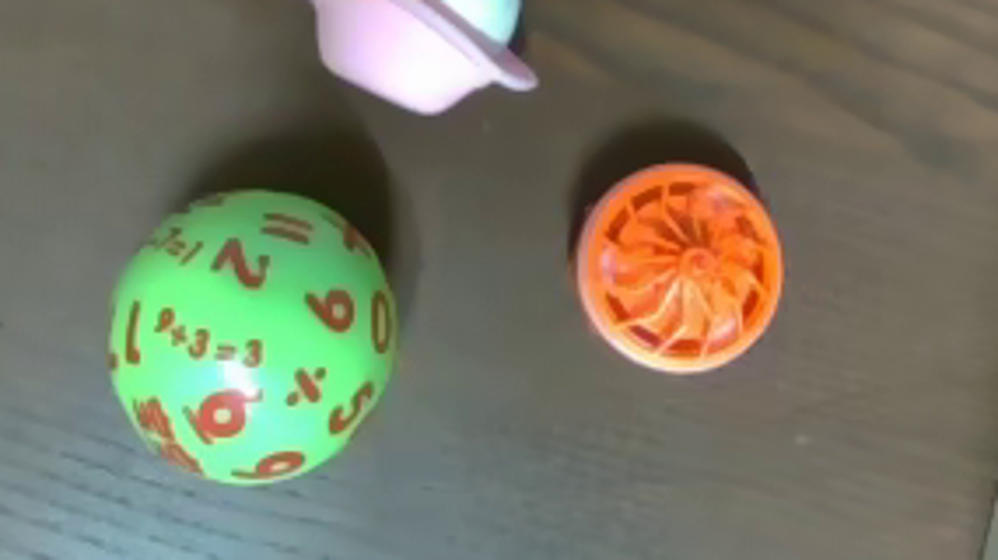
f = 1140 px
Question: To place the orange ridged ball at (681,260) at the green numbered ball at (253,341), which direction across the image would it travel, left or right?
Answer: left

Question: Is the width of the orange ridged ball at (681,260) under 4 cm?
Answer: no

